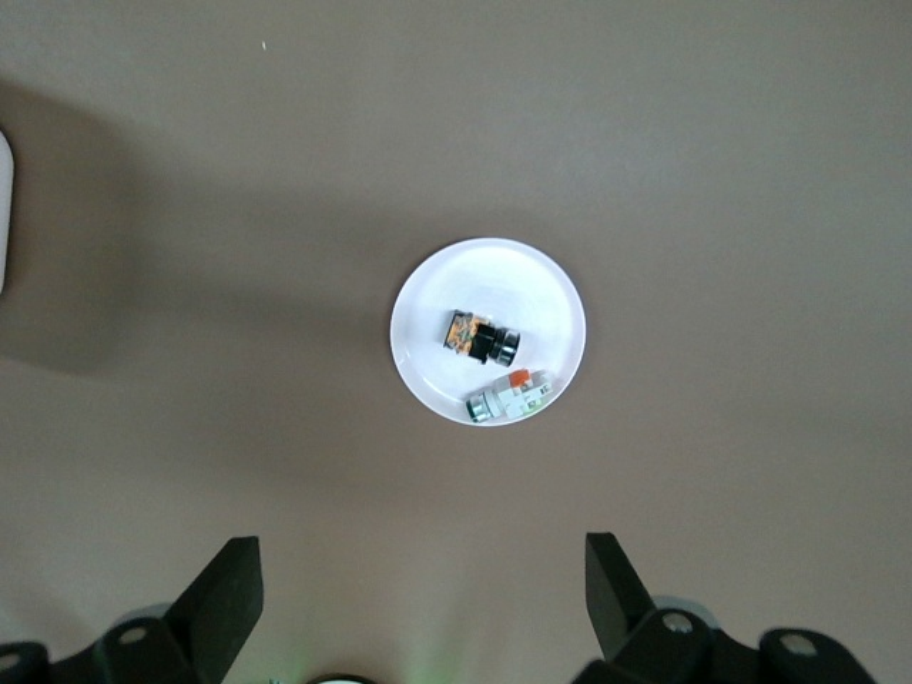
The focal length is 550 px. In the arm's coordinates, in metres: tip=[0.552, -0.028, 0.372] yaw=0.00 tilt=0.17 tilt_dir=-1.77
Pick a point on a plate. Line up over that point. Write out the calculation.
Plate: at (495, 278)
Where the gripper would land: (457, 295)
Gap right in the image ≈ 0.035 m
Gap up in the image ≈ 0.017 m
Image right, in the arm's axes = (cos(yaw), sin(yaw)) = (cos(0.00), sin(0.00)) = (1.000, 0.000)
Image up, in the arm's axes = (-sin(yaw), cos(yaw)) = (0.000, 1.000)
Move = gap right × image right + gap up × image up = 0.035 × (1.000, 0.000) + 0.017 × (0.000, 1.000) = (0.035, 0.017) m
New position = tip + move = (0.552, -0.028) + (0.035, 0.017) = (0.587, -0.011) m
Length of the move = √(0.035² + 0.017²) = 0.039 m
Lined up already (within 0.02 m)? 0.039 ≥ 0.02, so no
